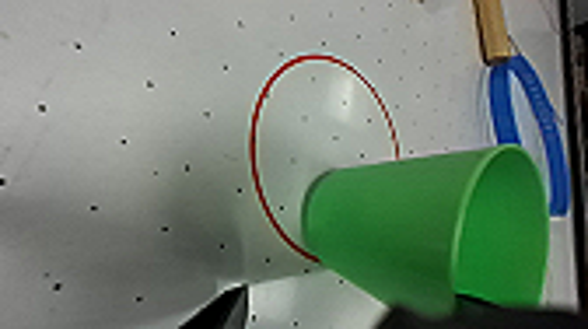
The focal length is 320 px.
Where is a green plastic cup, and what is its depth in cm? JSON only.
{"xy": [425, 225], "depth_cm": 9.9}
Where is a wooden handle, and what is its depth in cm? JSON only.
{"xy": [495, 40], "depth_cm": 33.7}
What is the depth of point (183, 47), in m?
0.136
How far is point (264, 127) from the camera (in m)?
0.157
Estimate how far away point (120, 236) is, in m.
0.114
